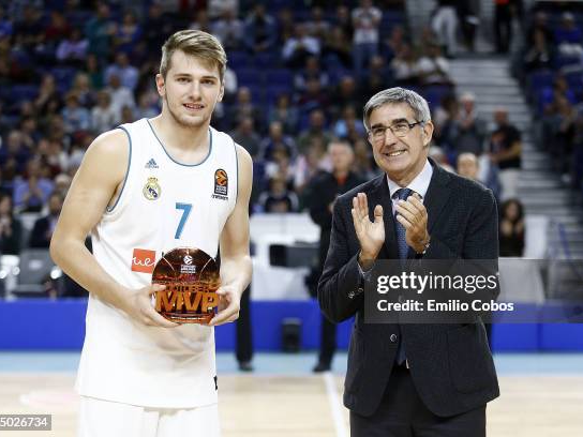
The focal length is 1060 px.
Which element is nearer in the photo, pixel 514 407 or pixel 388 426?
pixel 388 426

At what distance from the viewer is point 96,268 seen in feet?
9.71

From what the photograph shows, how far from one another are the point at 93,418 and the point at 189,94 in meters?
0.95

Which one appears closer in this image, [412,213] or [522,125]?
[412,213]

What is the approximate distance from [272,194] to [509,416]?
5139 mm

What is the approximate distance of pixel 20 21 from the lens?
1561 centimetres

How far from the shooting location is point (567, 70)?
15.3 meters

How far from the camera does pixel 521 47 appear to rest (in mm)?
16813

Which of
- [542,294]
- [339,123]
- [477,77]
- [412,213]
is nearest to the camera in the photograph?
[412,213]

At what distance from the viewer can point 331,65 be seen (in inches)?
594

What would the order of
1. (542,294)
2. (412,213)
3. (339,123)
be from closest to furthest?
(412,213)
(542,294)
(339,123)

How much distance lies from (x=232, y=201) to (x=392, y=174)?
486 millimetres

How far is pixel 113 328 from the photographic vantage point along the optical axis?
9.94 feet

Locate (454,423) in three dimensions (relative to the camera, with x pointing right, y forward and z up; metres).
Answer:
(0.47, 3.02, -0.59)

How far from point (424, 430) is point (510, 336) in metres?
7.19

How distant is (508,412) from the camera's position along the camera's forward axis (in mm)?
6997

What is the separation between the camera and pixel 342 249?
126 inches

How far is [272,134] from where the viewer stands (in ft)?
41.7

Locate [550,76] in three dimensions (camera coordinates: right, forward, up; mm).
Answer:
(3777, 15389, 2073)

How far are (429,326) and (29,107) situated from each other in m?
11.3

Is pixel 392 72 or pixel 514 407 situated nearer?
pixel 514 407

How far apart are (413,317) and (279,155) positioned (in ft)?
30.4

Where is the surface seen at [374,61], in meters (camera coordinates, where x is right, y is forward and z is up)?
(1.14, 14.49, 2.15)
